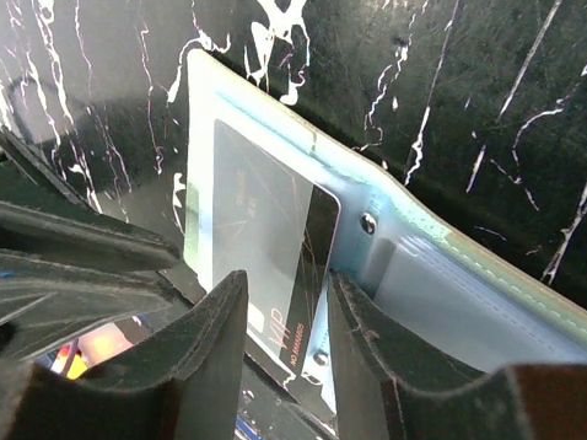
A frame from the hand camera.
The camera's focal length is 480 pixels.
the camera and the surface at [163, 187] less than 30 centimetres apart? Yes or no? Yes
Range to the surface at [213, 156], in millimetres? Close to 167 millimetres.
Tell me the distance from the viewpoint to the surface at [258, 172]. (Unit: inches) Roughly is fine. That's 6 inches.
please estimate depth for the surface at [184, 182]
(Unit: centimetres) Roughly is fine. 21 centimetres, roughly.
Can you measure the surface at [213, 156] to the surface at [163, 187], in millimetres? 63 millimetres
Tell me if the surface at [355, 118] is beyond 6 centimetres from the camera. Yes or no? Yes
